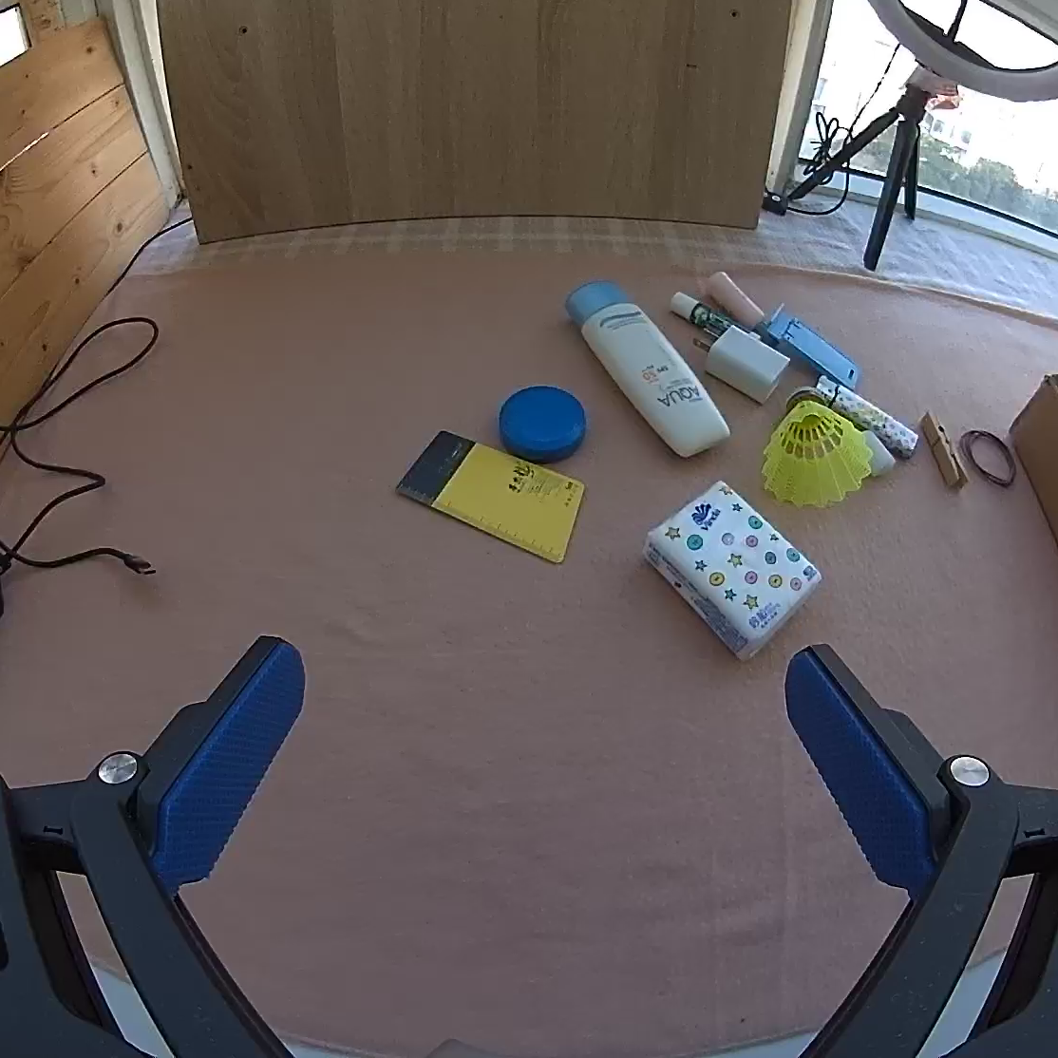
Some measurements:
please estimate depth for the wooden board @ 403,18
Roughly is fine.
36 cm

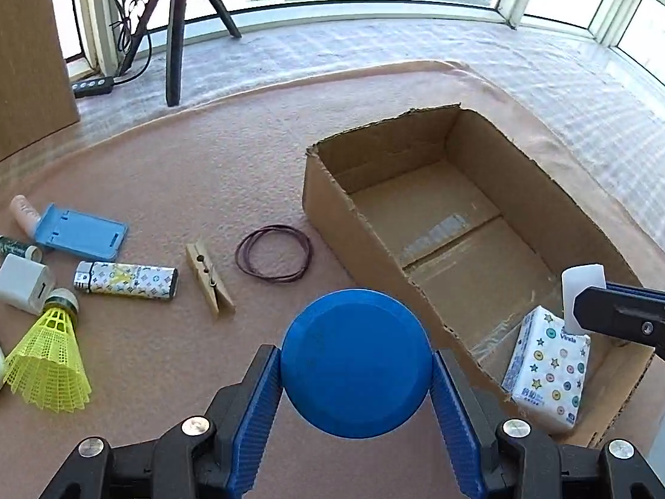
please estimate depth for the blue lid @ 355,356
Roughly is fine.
11 cm

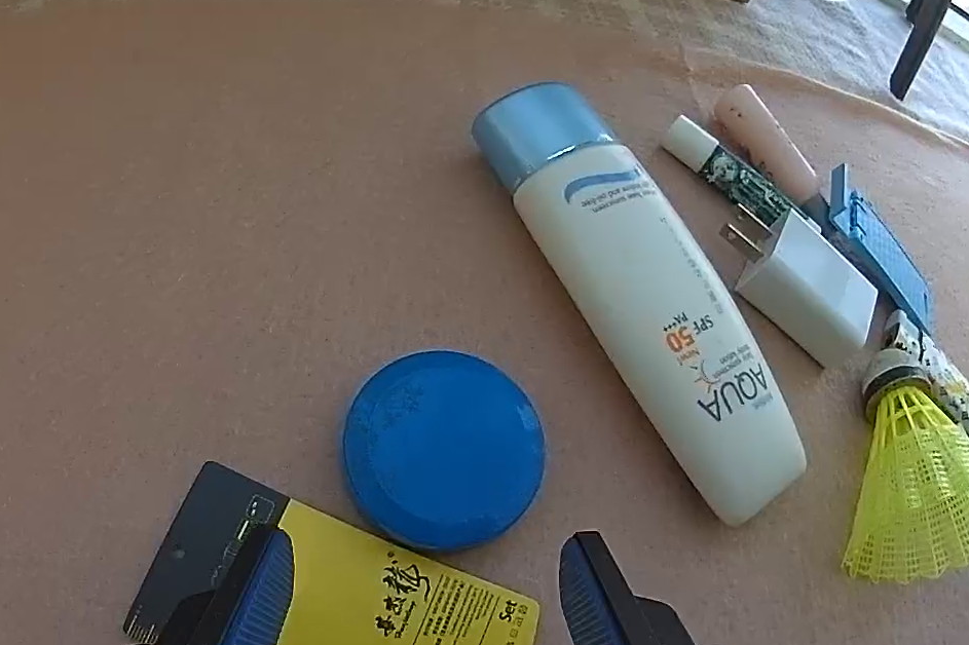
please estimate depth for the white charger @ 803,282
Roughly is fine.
18 cm

